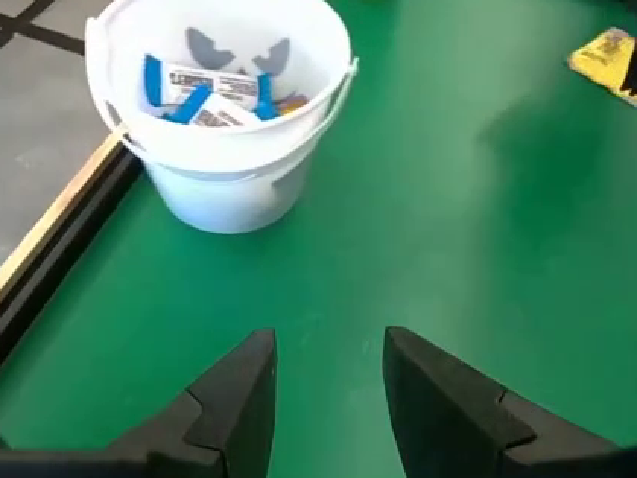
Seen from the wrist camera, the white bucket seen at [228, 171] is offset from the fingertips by 1.7 in left.
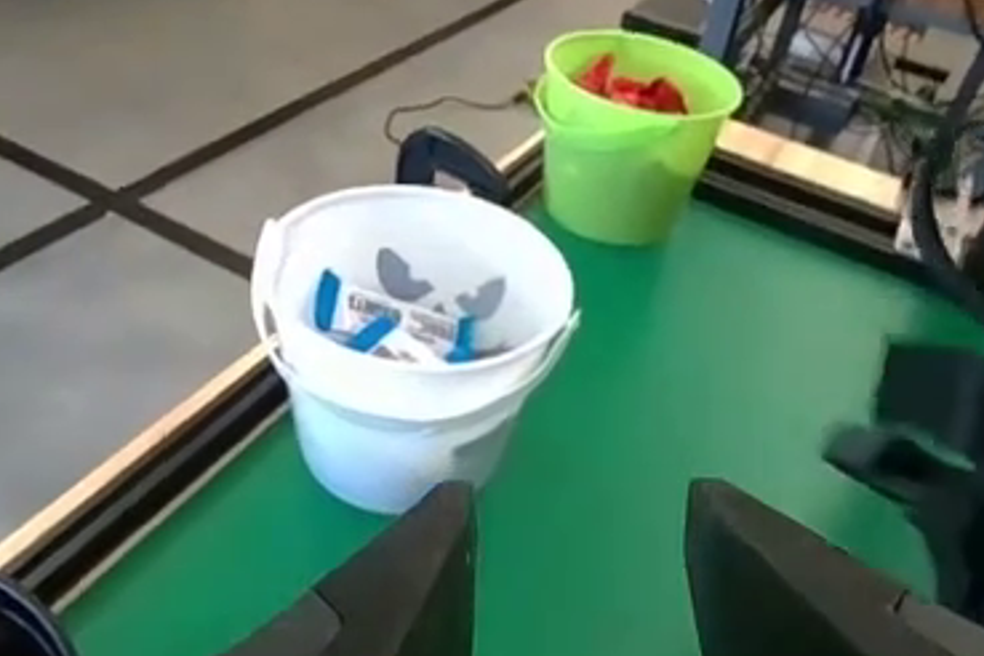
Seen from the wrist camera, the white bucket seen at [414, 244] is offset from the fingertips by 2.6 in left.
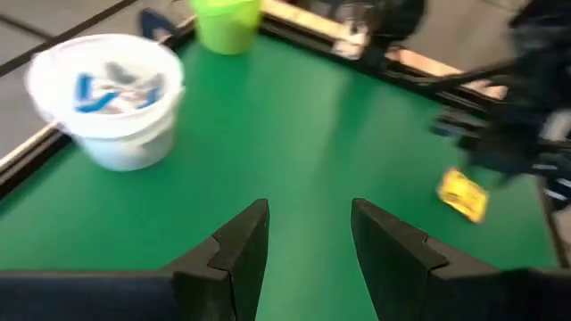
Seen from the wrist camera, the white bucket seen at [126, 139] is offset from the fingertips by 7.4 in left.
